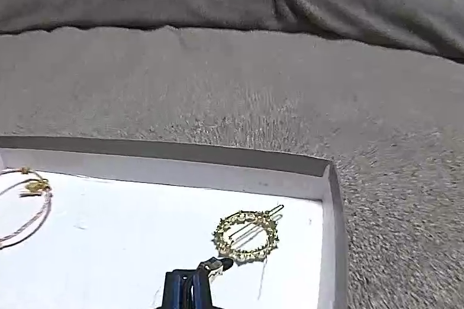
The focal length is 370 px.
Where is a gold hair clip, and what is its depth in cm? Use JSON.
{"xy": [247, 238], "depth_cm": 22.2}
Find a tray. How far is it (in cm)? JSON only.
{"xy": [164, 149], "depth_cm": 25.9}
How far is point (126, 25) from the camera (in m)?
0.636
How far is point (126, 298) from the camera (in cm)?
20.1
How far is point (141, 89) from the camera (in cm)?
41.7
